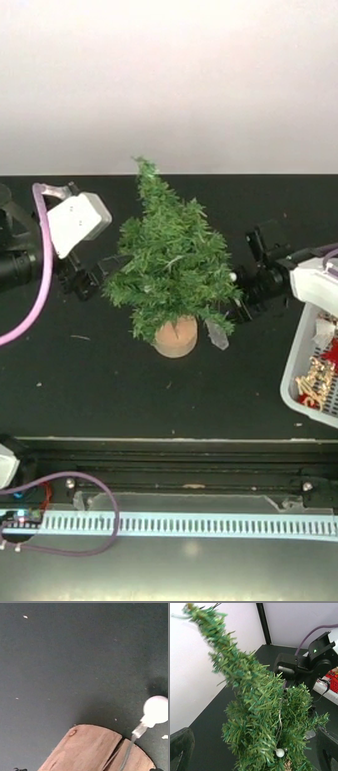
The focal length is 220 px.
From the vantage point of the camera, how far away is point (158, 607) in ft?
0.331

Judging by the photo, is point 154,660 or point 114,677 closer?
point 154,660

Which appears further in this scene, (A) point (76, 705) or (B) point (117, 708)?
(A) point (76, 705)

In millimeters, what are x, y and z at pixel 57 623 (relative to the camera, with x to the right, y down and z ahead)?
(-16, -38, 136)

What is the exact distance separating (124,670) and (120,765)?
0.231ft

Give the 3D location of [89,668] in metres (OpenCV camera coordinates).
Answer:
(0.004, -0.012, 0.146)

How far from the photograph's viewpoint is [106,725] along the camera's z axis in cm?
17.5

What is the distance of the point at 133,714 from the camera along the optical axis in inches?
5.96

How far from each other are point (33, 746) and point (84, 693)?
0.514 feet

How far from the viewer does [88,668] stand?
14.7cm

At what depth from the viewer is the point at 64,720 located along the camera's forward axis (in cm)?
20.4

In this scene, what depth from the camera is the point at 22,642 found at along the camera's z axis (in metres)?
0.164

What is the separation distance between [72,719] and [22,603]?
0.333ft

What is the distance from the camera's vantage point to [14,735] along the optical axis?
0.974ft

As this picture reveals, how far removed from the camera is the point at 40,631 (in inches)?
5.82

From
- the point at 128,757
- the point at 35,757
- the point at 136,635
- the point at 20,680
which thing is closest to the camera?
the point at 136,635

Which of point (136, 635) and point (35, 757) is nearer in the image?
point (136, 635)

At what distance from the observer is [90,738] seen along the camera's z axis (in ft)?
0.567

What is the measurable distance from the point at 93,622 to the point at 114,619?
0.012m

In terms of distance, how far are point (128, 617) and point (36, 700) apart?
124mm

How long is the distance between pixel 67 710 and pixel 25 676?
46 mm

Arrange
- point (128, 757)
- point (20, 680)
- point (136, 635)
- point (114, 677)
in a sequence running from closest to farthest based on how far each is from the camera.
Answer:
point (136, 635)
point (114, 677)
point (128, 757)
point (20, 680)

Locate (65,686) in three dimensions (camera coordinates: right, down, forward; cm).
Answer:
(-1.4, 0.0, 17.1)
